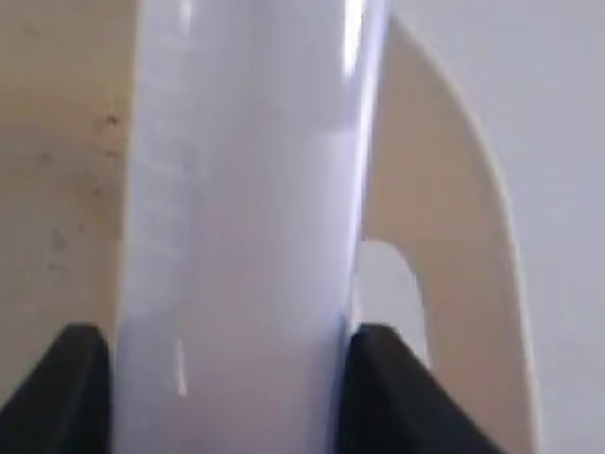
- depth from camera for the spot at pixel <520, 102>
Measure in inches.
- It's 13.0 inches away.
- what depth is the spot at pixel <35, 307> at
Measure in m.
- Its depth is about 0.269 meters.
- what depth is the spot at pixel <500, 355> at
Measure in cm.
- 32.0 centimeters.
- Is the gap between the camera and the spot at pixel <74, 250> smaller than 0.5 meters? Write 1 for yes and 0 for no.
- 1
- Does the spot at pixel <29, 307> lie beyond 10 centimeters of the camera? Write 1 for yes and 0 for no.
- 1
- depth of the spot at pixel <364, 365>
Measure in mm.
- Depth: 107 millimeters.
